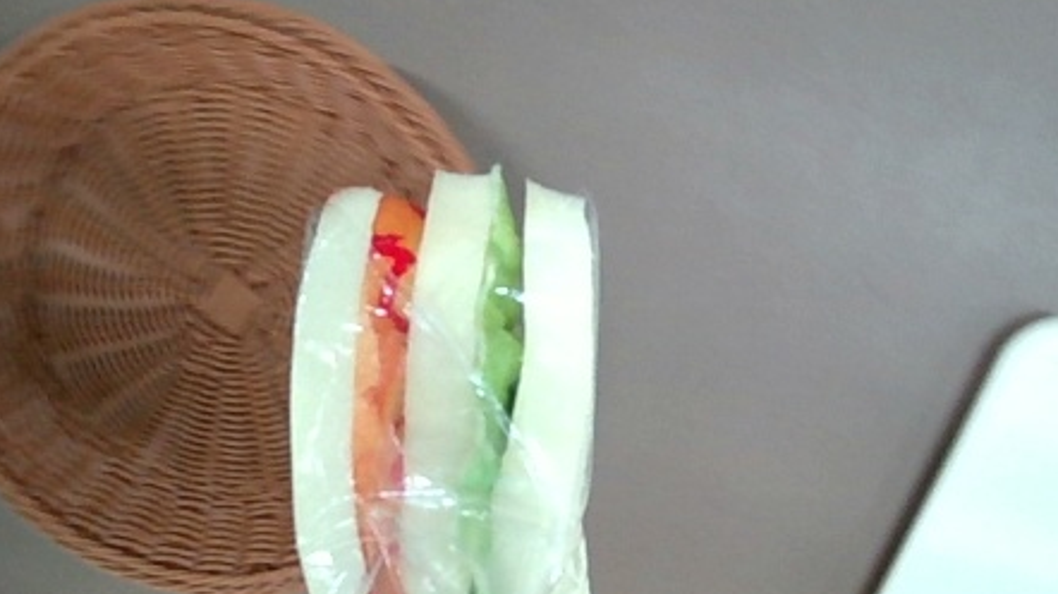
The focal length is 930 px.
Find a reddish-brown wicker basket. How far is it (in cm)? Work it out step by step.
Pixel: (120, 188)
Endpoints: (48, 530), (260, 3)
Apparent span = √((260 - 48)² + (530 - 3)²) = 568 px
Real span ≈ 28.1 cm
Depth = focal length · real span / apparent span = 930 · 28.1 / 568 = 46.0 cm
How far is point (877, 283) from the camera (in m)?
0.49
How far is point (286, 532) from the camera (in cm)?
49.5
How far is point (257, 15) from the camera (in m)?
0.41
